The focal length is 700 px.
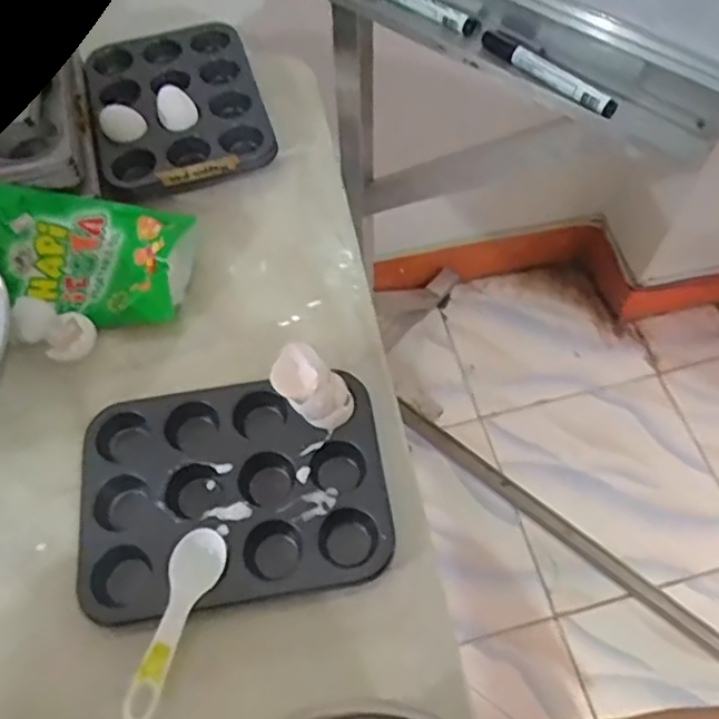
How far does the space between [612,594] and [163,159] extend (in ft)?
3.472

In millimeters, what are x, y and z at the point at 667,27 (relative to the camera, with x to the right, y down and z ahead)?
(239, -258, 543)

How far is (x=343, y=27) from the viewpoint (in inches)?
29.38

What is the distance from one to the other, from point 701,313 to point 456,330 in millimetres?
518

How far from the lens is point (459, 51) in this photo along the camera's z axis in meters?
0.608

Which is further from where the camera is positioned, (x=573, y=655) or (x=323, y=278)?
(x=573, y=655)

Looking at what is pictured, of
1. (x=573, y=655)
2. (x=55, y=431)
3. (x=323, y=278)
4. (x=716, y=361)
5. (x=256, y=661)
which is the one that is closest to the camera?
(x=256, y=661)

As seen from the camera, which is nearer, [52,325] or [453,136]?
[52,325]

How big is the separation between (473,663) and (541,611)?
5.98 inches

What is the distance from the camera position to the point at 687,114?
568mm

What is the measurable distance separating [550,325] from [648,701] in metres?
0.729

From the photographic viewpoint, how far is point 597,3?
22.36 inches

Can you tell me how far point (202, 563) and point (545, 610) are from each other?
86.5 cm

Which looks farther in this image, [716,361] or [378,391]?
[716,361]

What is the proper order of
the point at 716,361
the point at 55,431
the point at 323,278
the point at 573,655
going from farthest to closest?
the point at 716,361 > the point at 573,655 > the point at 323,278 > the point at 55,431

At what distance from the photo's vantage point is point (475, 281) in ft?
5.199

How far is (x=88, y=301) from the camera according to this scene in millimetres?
683

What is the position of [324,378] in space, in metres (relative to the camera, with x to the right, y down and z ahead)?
(-0.029, 0.016, 0.584)

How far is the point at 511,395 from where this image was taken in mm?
1433

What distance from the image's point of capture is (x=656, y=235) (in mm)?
1366

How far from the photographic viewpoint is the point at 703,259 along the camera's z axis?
55.28 inches

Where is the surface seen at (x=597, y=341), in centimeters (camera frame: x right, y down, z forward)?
(50.4, -3.9, 148.4)

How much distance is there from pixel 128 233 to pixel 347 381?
0.275 metres
